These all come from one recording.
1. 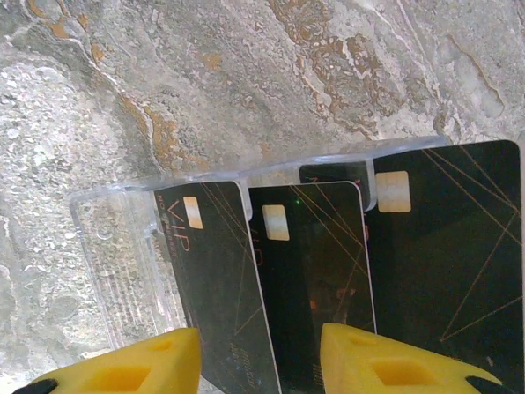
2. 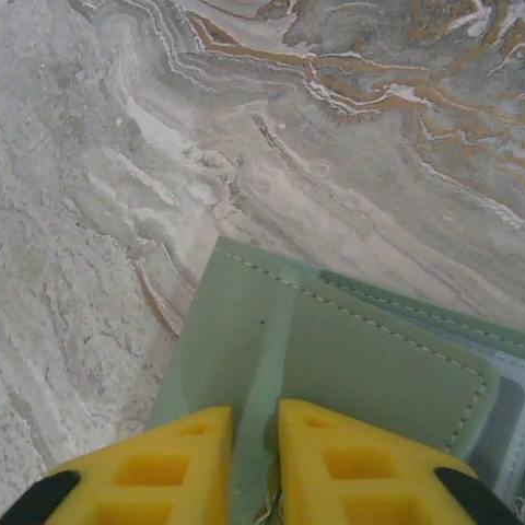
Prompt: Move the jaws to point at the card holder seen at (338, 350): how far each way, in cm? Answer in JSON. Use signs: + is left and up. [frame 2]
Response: {"left_cm": -1.7, "up_cm": 1.8}

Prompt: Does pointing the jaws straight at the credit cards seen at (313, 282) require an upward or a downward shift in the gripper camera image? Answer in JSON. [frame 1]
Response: {"result": "up"}

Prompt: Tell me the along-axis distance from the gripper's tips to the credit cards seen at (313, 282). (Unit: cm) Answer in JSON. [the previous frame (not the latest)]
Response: {"result_cm": 1.3}

